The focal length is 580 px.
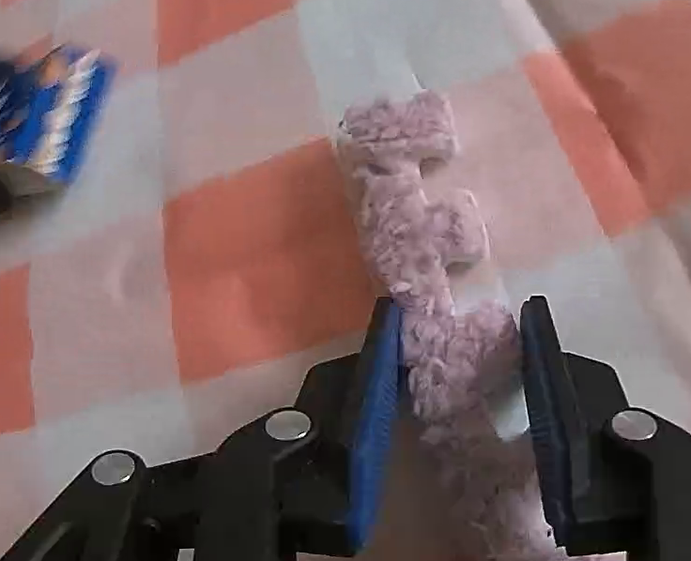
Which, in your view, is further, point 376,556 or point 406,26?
point 406,26

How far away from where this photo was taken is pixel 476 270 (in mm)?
136

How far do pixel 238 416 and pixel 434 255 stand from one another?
0.213 ft

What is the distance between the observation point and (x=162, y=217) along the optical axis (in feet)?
0.569

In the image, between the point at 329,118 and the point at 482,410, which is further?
the point at 329,118

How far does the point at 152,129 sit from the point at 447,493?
0.147m

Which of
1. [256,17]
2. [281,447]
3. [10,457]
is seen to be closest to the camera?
[281,447]

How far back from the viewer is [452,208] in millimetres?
135

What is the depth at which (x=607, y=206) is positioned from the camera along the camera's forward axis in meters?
0.130

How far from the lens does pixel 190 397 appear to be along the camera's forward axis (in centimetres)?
15.1

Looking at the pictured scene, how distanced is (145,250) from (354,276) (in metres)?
0.069

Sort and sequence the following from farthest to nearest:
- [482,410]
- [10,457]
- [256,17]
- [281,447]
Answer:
[256,17], [10,457], [482,410], [281,447]

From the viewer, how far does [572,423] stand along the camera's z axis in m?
0.080

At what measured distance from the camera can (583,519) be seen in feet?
0.222

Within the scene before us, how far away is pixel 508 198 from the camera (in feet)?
0.459

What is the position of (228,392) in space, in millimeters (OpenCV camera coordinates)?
(-31, 30, 148)

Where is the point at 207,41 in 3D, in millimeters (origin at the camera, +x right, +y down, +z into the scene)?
(-53, -83, 194)

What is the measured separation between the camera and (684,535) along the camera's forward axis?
0.056 meters

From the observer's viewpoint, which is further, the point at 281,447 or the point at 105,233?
the point at 105,233

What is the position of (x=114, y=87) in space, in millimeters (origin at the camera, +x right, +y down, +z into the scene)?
(-92, -69, 203)

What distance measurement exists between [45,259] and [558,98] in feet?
0.573

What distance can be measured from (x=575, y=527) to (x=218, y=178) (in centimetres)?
13.9

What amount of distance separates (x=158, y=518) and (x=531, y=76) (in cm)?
14.1
